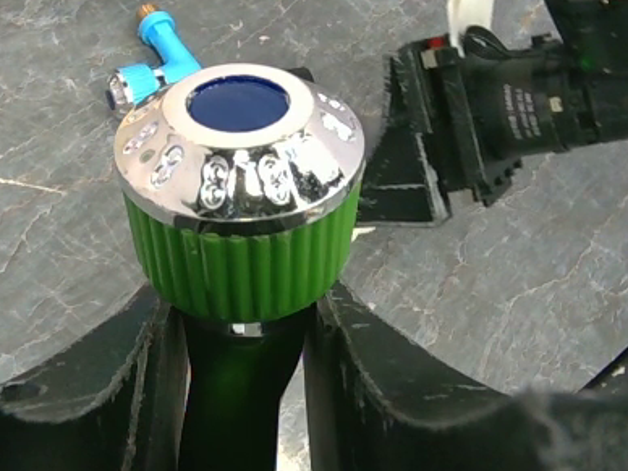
[request] First claim: the chrome cap seen at column 240, row 149 is not nearer the camera than the blue faucet seen at column 136, row 81. Second claim: the blue faucet seen at column 136, row 81 is not nearer the camera than the chrome cap seen at column 240, row 149. Which is mistaken, the first claim or the second claim?
1) the first claim 2) the second claim
[reply] 1
[request] If you kept only the pixel columns with index above width / 2, would the blue faucet seen at column 136, row 81 still be visible?
1) no 2) yes
[reply] 1
[request] To move the view from the blue faucet seen at column 136, row 81 over to the chrome cap seen at column 240, row 149, should the camera pan left or right?
1) left 2) right
[reply] 2
[request] If both were the same real size, which would look smaller in the photo: the blue faucet seen at column 136, row 81 or the chrome cap seen at column 240, row 149?
1) the blue faucet 2) the chrome cap
[reply] 1
